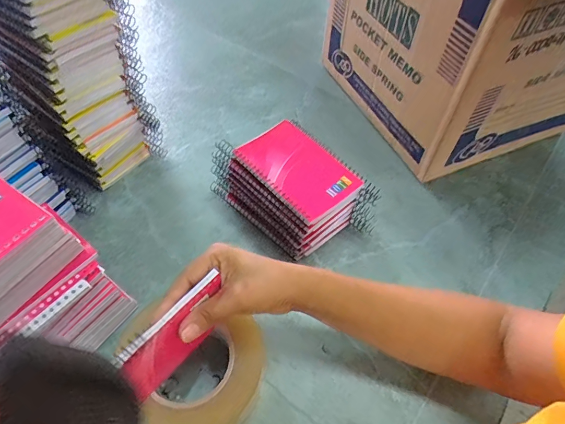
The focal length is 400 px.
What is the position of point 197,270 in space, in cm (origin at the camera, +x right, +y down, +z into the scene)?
(-6.9, 4.8, 32.1)

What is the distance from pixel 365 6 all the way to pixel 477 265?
359 millimetres

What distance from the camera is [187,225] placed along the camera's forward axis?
497mm

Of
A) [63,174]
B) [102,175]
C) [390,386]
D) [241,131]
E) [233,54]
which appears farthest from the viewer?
[233,54]

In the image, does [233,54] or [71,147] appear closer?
[71,147]

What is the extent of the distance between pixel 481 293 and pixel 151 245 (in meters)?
0.390

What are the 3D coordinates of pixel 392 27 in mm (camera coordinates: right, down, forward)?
(133, -223, 480)

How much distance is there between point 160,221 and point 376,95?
1.127ft

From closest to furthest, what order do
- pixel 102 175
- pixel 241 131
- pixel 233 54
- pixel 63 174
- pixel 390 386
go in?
1. pixel 390 386
2. pixel 63 174
3. pixel 102 175
4. pixel 241 131
5. pixel 233 54

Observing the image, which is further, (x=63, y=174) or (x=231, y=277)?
(x=63, y=174)

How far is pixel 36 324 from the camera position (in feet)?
0.977

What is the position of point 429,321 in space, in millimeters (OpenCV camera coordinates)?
(128, 95, 343)

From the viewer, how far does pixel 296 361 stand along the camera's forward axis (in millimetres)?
403

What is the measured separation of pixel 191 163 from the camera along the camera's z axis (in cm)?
55.5

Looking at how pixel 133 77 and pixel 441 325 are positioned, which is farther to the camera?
pixel 133 77

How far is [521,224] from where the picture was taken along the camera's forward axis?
1.675 ft

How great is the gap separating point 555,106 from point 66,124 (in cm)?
61.5

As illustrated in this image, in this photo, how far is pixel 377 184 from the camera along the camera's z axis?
1.763 feet

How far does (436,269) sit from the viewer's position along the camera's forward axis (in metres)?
0.469

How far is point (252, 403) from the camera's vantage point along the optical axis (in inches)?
14.82

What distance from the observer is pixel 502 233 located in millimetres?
502

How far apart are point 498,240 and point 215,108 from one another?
0.448 meters

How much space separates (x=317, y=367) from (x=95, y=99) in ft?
1.267
